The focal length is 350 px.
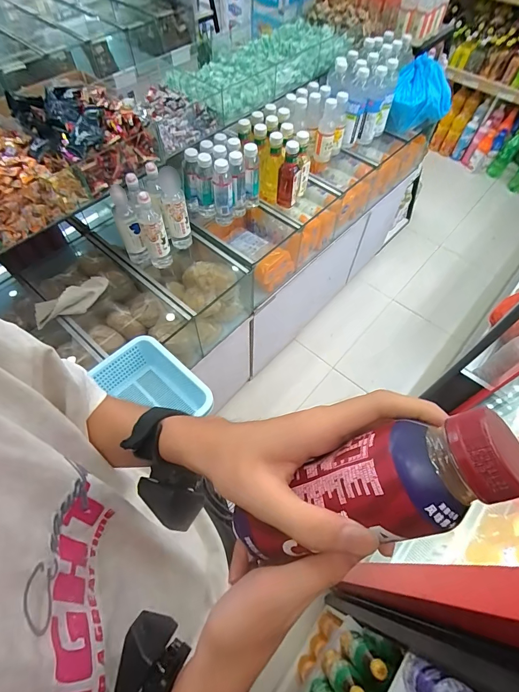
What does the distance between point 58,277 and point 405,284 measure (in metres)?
1.777

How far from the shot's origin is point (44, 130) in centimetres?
93.9

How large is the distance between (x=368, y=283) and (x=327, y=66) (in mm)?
1082

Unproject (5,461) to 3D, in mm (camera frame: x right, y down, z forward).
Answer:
(-147, 67, 205)

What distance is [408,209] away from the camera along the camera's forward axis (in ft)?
7.274

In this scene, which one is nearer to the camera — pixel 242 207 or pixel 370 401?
pixel 370 401

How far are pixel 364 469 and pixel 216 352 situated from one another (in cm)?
104.8

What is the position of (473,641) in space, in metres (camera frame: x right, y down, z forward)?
(0.275, 0.380, 0.455)

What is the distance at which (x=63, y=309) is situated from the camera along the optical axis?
94.6cm

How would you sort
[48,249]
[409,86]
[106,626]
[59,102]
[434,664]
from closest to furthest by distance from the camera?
[106,626] < [434,664] < [59,102] < [48,249] < [409,86]

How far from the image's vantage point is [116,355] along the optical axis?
0.817 m

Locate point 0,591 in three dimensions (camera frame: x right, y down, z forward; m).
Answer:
(-0.141, 0.134, 0.193)

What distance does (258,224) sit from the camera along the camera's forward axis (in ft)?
4.108

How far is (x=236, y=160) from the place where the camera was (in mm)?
1040

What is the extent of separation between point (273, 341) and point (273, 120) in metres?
0.934

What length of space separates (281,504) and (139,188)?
98.9 cm

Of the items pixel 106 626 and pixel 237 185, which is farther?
pixel 237 185

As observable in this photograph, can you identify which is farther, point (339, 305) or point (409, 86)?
point (339, 305)

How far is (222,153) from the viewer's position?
3.358ft

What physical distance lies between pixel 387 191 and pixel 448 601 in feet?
5.206

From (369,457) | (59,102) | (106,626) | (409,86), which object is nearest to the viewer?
(369,457)

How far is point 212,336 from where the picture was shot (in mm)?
1132

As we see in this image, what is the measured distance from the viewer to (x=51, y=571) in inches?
9.03
